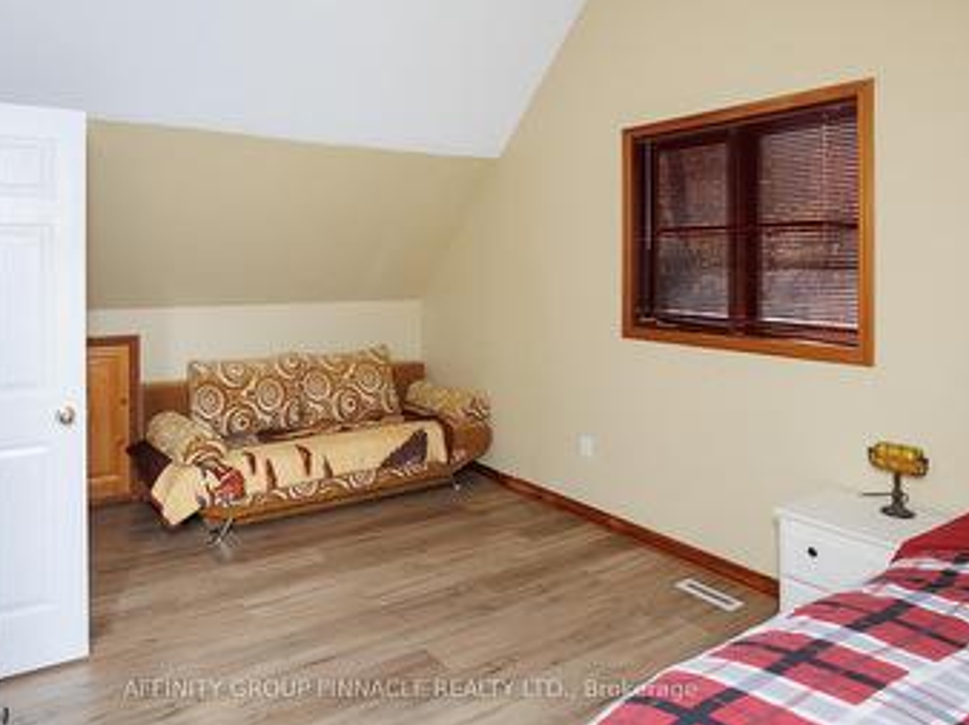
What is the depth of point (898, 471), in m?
2.55
